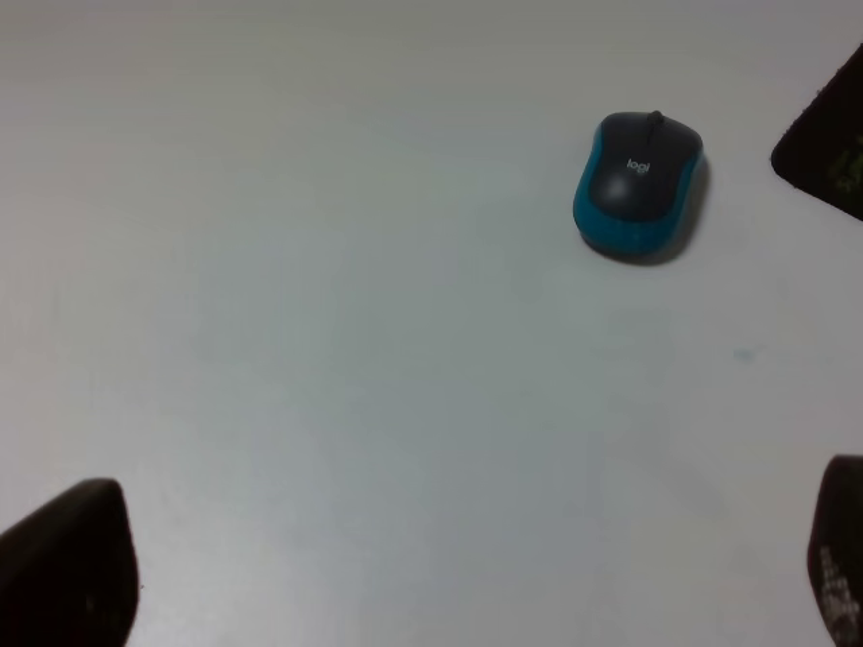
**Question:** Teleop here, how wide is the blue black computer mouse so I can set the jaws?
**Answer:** 52 mm

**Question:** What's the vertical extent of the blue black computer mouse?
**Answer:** 42 mm

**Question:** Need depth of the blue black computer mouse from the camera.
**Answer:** 407 mm

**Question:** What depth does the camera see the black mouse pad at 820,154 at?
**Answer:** 461 mm

